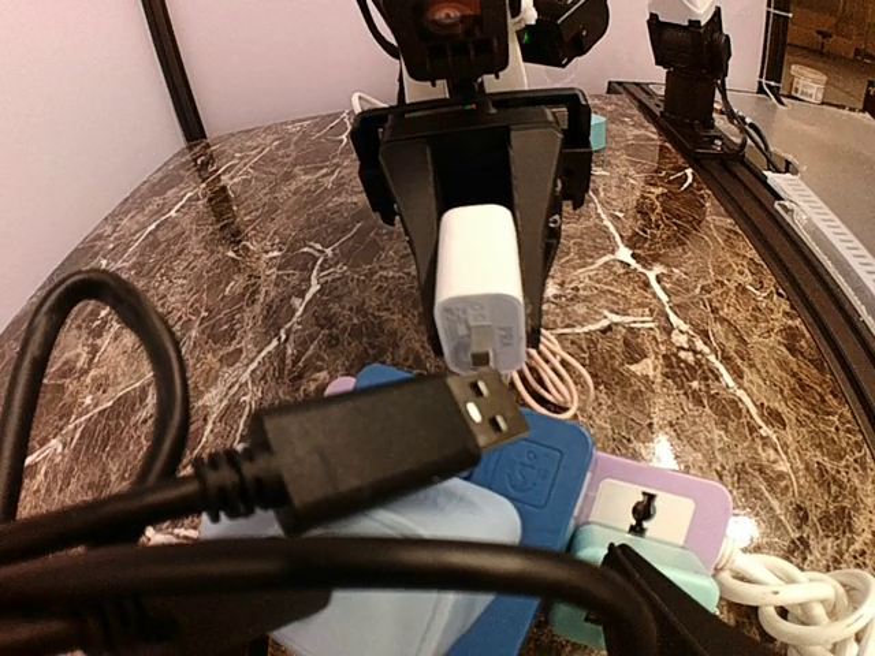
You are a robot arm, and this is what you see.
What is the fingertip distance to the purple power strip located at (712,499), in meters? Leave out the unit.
0.096
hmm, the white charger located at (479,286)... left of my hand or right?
right
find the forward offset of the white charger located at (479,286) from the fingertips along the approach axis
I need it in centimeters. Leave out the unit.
6.5
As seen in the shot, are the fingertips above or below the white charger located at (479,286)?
below
